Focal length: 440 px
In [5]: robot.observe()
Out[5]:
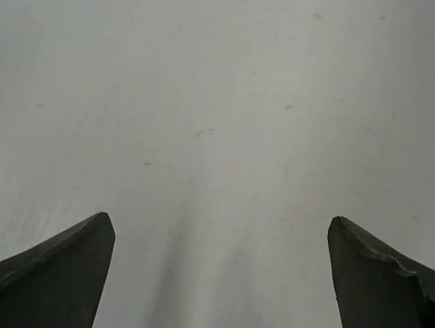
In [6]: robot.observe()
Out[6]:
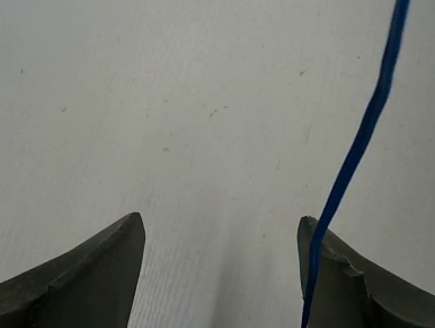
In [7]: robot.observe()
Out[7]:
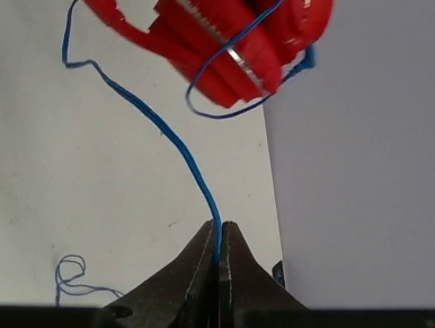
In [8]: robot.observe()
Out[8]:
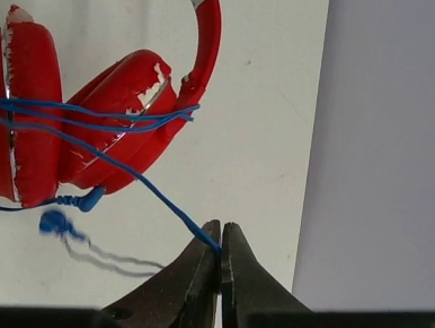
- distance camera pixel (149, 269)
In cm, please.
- About 47.6 centimetres.
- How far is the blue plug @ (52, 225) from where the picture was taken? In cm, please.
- About 38.9 centimetres.
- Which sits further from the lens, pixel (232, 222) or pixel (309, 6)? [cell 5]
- Pixel (309, 6).
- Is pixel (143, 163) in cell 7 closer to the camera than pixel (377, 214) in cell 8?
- Yep.
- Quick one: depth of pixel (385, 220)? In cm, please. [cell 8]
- About 60.0 centimetres.
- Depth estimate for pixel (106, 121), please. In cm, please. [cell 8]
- About 21.3 centimetres.
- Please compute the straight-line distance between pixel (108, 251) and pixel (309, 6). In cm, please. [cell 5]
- About 21.1 centimetres.
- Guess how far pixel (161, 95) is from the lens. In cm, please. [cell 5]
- About 25.6 centimetres.
